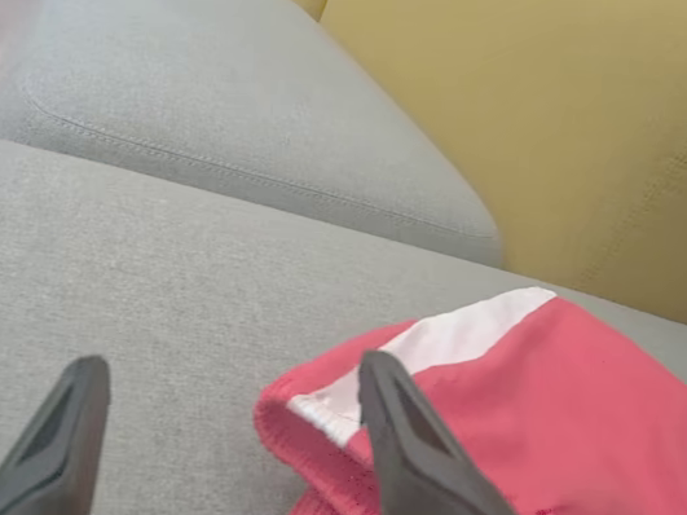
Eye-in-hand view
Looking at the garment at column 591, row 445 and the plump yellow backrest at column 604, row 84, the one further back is the plump yellow backrest.
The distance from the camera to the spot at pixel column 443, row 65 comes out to 104 cm.
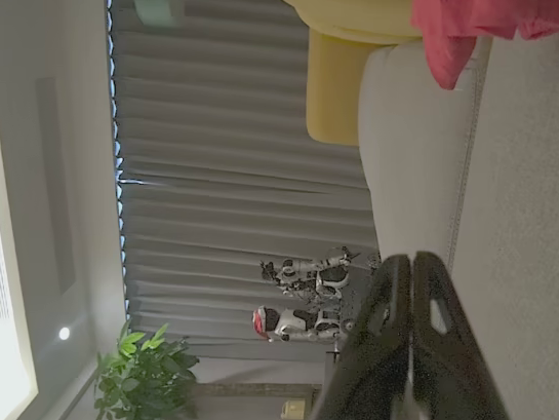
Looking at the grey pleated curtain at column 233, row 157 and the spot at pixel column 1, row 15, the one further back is the grey pleated curtain at column 233, row 157.
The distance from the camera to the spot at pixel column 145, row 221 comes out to 413 cm.
